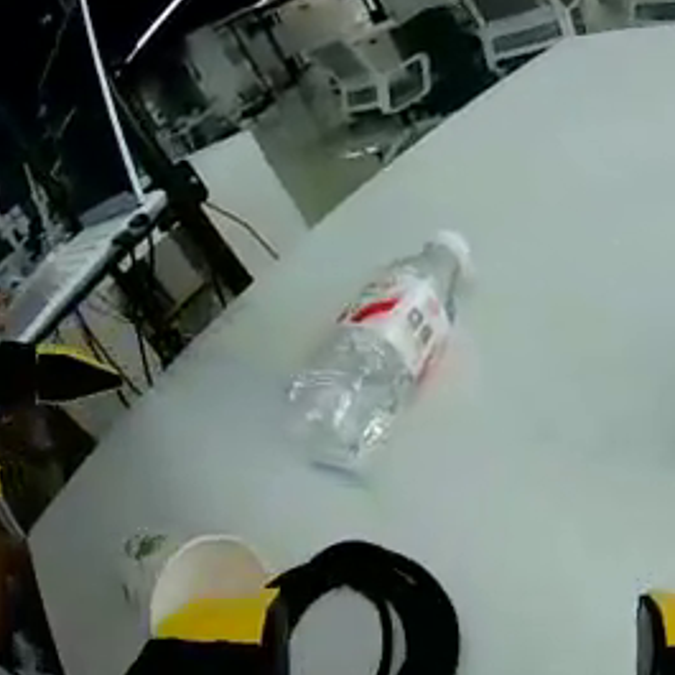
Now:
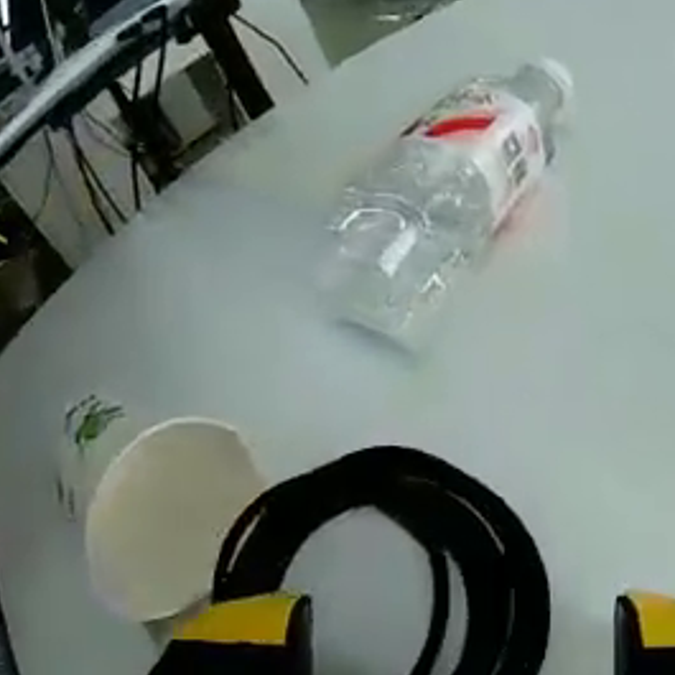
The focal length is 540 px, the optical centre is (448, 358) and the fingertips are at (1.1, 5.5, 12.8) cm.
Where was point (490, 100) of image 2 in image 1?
[395, 284]
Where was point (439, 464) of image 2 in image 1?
[386, 552]
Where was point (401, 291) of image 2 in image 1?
[348, 437]
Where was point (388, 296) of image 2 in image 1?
[341, 441]
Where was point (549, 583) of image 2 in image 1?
[458, 623]
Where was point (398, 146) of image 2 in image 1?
[334, 331]
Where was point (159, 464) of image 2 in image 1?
[196, 567]
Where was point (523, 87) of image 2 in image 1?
[425, 264]
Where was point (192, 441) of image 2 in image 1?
[218, 552]
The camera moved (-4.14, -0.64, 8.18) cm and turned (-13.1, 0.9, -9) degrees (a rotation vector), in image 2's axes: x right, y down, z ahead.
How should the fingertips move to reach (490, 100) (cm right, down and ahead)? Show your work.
In image 1: (395, 284)
Lens distortion: noticeable, but triangulation still works here
Corrected for the turn = (395, 284) rotated by (13.1, -0.9, 9) degrees = (406, 143)
Shift in x = 406 - 490 = -84 px
Pixels from centre = 406 - 448 = -42 px
Depth = (focal length * move right - pixels from centre * move ahead) / shift = (540 * (-4.14) - (-42) * 8.18) / (-84) = (-2235.6 - (-343.56)) / (-84) = -1892.04 / (-84) = 22.5 cm
Right of the camera: about 1.9 cm
Down from the camera: about -11.7 cm
From the fingertips = (right, down, depth) - fingertips = (1.9, -11.7, 22.5) - (1.1, 5.5, 12.8) = (0.8, -17.2, 9.7) cm
Between the fingers? no
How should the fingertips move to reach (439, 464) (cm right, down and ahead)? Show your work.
In image 1: (386, 552)
Lens distortion: too large to triangulate
Depth by eye: about 16.9 cm
Right of the camera = (x - centre x) * depth / focal length = (439 - 448) * 16.9 / 540 = -0.3 cm
Down from the camera = (y - centre y) * depth / focal length = (464 - 358) * 16.9 / 540 = 3.3 cm
From the fingertips = (right, down, depth) - fingertips = (-0.3, 3.3, 16.9) - (1.1, 5.5, 12.8) = (-1.4, -2.2, 4.1) cm
Between the fingers? no
